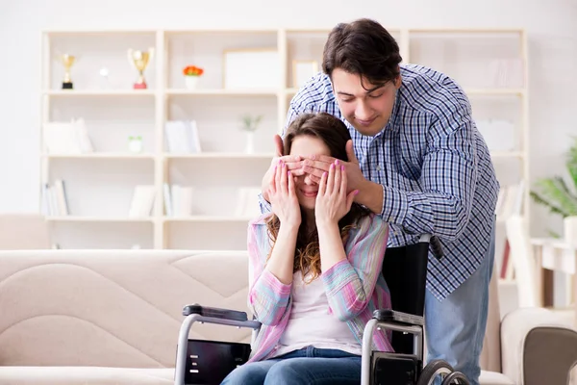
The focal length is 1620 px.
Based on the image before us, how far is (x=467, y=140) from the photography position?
12.1ft

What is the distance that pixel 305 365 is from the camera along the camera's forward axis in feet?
10.2

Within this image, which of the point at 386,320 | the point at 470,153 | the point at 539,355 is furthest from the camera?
the point at 539,355

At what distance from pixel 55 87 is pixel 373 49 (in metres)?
7.99

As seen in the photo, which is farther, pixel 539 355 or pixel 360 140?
pixel 539 355

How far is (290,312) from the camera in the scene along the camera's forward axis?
3.56m

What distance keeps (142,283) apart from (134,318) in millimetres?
135

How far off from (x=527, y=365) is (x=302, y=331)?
170 centimetres

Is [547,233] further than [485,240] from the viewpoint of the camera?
Yes

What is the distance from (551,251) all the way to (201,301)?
3.24m

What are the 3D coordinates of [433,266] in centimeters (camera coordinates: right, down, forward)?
(35, 18, 397)

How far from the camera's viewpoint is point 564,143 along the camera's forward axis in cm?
1087

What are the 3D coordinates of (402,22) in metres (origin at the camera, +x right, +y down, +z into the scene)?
(0.77, -1.15, 10.94)

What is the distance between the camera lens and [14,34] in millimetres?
11203

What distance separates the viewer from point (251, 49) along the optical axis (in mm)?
10906

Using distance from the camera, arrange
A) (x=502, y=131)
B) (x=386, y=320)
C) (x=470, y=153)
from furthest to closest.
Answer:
1. (x=502, y=131)
2. (x=470, y=153)
3. (x=386, y=320)

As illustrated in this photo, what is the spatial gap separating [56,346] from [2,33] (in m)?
6.07

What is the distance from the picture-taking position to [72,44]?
1121 centimetres

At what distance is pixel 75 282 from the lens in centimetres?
559

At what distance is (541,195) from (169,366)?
570 centimetres

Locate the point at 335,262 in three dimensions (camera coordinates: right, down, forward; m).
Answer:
(0.10, 0.15, 3.42)

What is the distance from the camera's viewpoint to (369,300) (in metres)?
3.52
